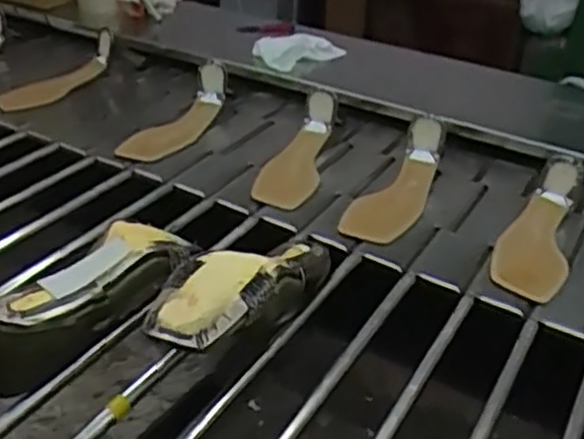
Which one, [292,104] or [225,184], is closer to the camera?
[225,184]

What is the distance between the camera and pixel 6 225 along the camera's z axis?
31.28 inches

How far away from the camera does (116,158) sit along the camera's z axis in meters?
0.893

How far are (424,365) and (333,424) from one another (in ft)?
0.714

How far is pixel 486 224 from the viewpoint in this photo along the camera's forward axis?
80.5cm

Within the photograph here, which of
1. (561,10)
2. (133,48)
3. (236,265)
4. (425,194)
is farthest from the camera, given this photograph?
(561,10)

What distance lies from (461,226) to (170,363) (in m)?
0.380

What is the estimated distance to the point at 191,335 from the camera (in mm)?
539

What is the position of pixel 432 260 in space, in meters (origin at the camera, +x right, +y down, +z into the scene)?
(0.150, 0.043, 0.746)

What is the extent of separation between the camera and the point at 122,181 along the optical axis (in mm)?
842

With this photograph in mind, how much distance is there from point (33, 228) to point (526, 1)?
7.572 feet

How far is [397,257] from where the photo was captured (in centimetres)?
75.0

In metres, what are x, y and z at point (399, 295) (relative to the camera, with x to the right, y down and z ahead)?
(0.109, 0.077, 0.710)

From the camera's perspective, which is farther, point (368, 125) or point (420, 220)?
point (368, 125)

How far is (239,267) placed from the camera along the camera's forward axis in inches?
22.89

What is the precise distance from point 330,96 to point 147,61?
1.102 feet

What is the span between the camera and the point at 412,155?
2.871ft

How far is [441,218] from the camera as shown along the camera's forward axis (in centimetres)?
81.3

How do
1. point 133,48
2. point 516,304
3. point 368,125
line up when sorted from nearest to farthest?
point 516,304 → point 368,125 → point 133,48

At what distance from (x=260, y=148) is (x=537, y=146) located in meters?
0.379

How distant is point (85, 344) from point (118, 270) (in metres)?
0.068

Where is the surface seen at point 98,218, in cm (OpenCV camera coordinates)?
(-21.9, -0.2, 79.2)

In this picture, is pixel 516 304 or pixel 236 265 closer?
pixel 236 265
